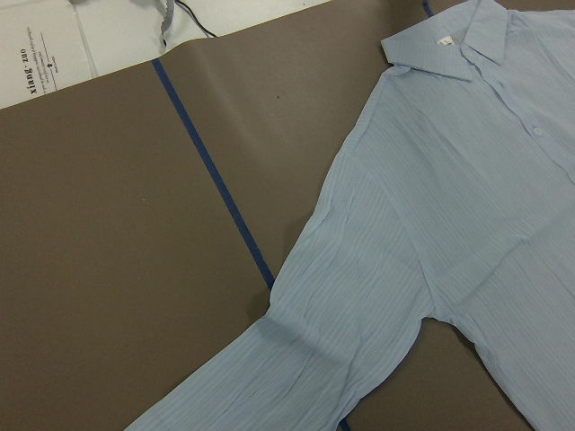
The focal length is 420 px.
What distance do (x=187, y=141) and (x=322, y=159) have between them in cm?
16.6

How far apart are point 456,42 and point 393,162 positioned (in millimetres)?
228

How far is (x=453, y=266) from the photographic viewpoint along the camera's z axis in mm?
484

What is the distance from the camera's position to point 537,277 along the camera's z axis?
0.49m

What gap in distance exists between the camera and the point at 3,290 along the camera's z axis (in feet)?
1.38

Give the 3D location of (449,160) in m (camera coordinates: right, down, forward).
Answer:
(0.207, -0.074, 0.534)

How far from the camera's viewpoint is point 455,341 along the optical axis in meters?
0.46

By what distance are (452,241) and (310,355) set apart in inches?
8.45

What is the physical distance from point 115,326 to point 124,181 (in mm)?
160

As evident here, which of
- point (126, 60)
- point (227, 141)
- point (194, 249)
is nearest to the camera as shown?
point (194, 249)

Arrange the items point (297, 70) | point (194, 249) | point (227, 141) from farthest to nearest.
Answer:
1. point (297, 70)
2. point (227, 141)
3. point (194, 249)

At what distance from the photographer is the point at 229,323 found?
436 mm

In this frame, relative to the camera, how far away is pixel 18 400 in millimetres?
390

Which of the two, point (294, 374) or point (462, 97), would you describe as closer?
point (294, 374)

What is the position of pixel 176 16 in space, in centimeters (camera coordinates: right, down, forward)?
(-18.6, -33.6, 69.6)

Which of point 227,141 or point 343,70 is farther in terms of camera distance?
point 343,70

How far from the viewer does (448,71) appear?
582 mm

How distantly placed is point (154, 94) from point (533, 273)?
50.5 cm

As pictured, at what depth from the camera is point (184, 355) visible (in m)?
0.42

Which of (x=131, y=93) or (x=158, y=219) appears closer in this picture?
(x=158, y=219)

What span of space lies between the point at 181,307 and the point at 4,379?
0.17 m

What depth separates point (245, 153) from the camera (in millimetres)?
506

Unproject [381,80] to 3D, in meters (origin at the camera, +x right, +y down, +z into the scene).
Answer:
(0.126, -0.186, 0.564)
